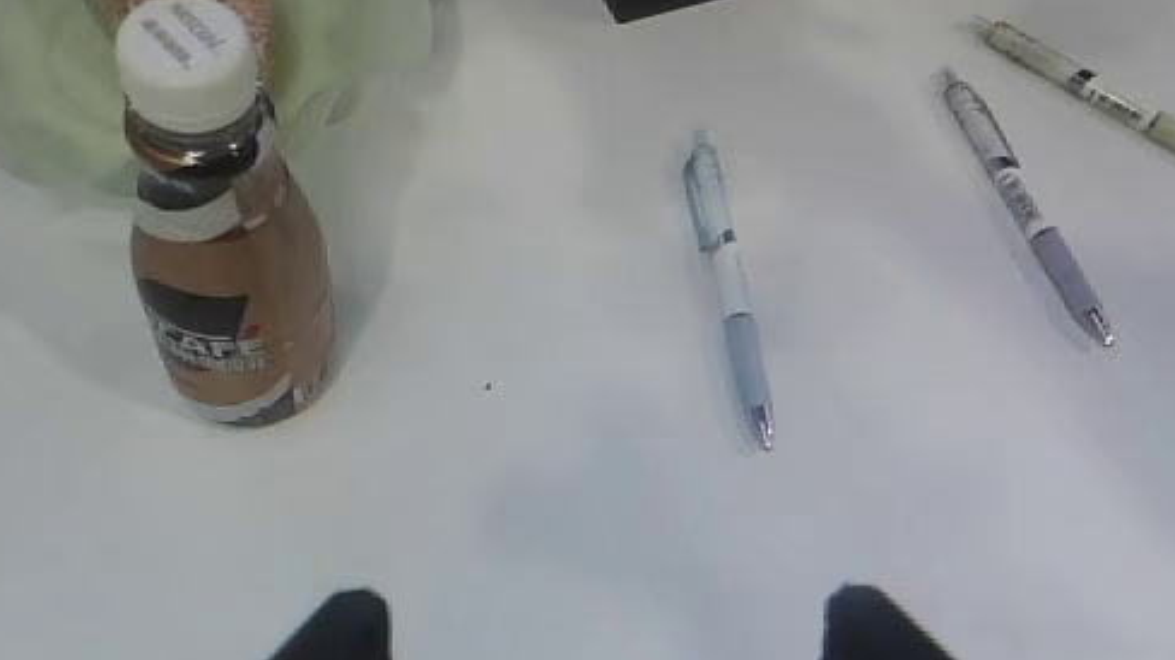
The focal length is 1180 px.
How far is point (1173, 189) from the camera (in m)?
0.531
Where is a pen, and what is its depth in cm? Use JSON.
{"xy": [971, 112], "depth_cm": 53.1}
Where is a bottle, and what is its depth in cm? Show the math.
Pixel: (232, 280)
Edges: (130, 238), (295, 183)
Size in the image = sqrt((295 - 130)**2 + (238 - 183)**2) = 174 px
Real size ~ 4.8 cm
Distance = focal length * real size / size in the image = 1180 * 4.8 / 174 = 32.6 cm
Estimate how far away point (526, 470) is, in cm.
42.2
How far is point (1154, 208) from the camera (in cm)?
52.4
